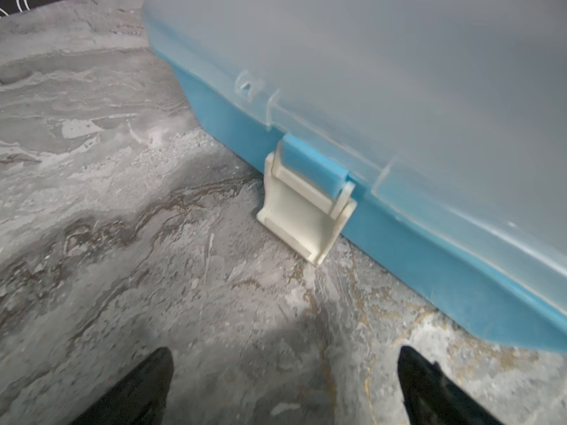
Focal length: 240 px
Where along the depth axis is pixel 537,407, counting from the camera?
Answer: Estimated at 12.1 cm.
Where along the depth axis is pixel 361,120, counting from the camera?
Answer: Estimated at 7.5 cm.
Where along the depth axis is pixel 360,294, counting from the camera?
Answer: Estimated at 13.7 cm.
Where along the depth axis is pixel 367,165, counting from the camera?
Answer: Estimated at 7.5 cm.
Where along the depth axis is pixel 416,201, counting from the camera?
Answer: Estimated at 7.1 cm.
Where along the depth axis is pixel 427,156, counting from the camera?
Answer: Estimated at 6.9 cm.
